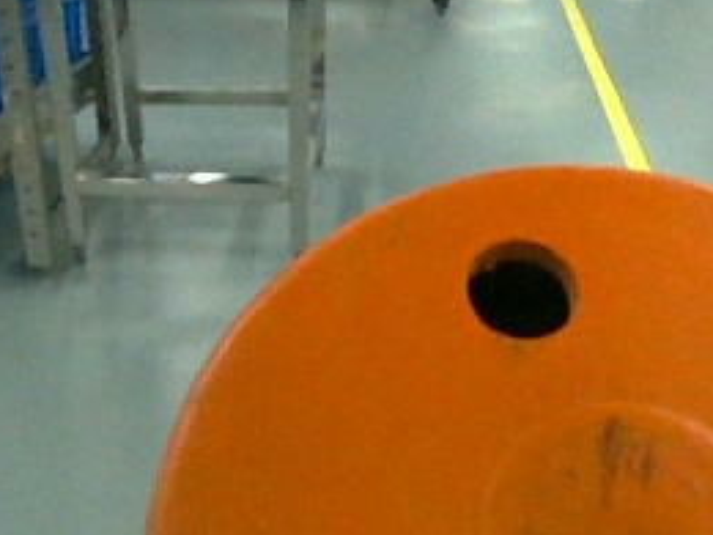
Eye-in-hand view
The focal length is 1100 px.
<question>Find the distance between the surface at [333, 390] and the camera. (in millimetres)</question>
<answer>84 mm</answer>
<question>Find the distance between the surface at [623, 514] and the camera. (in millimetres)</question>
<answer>78 mm</answer>
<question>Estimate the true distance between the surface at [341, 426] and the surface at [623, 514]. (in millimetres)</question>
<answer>22 mm</answer>
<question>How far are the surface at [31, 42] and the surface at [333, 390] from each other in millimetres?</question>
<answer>2504 mm</answer>
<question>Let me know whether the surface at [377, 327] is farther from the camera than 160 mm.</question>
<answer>No</answer>
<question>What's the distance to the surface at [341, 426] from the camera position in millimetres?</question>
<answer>83 mm</answer>
